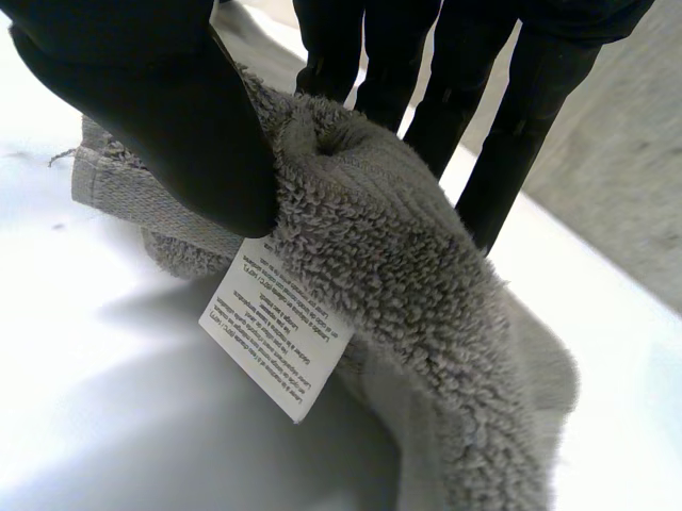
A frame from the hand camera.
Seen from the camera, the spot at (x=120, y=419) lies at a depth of 145 mm.
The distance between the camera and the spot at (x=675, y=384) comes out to 380 mm.
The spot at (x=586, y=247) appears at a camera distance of 631 mm.
